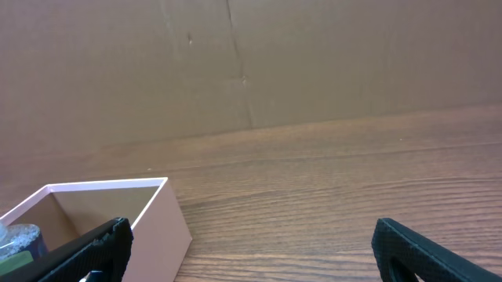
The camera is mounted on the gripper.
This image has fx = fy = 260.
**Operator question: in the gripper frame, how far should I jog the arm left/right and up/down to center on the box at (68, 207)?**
25.1 centimeters to the left and 16.0 centimeters down.

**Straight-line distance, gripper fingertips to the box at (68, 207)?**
36.2 centimeters.

